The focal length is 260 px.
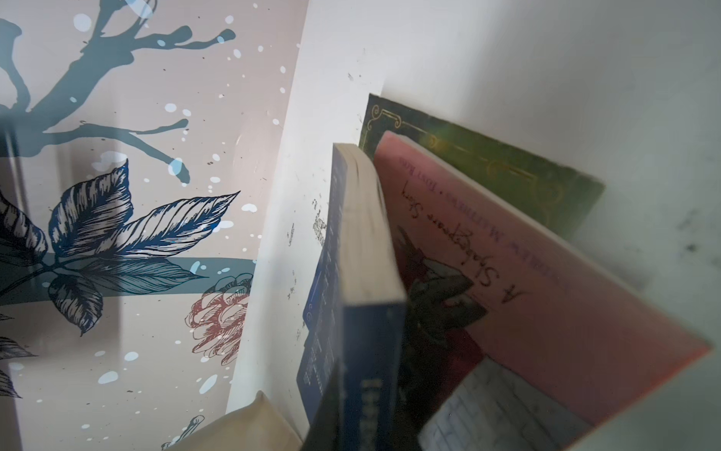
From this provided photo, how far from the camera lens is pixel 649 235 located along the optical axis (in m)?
0.082

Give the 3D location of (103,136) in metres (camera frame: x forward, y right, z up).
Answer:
(0.371, -0.375, 0.120)

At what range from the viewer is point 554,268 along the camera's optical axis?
7.7cm

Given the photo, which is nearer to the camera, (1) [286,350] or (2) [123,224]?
(1) [286,350]

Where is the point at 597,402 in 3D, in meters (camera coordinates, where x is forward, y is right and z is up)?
(0.068, 0.062, -0.043)

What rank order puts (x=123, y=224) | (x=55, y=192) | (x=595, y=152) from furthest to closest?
(x=123, y=224) → (x=55, y=192) → (x=595, y=152)

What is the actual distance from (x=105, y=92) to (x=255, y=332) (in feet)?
1.354

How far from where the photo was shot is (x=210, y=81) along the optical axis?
1.296 ft

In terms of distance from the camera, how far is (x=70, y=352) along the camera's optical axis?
19.28 inches

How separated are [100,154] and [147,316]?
0.311m

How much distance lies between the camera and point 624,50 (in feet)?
0.293

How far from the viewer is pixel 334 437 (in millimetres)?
62

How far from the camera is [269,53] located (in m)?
0.410

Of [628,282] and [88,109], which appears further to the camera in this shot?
[88,109]

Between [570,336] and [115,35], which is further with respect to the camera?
[115,35]

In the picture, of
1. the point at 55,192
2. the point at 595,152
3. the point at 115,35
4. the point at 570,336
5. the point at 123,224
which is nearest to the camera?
the point at 570,336

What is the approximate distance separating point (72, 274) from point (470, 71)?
642 mm

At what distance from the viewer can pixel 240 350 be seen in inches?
23.18

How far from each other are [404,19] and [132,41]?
0.380 meters

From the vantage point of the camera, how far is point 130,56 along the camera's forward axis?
0.345 m

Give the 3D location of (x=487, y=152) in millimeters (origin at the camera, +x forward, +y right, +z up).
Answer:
(117, 58, 31)

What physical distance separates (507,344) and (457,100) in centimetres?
11.9

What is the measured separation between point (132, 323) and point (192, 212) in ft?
0.850
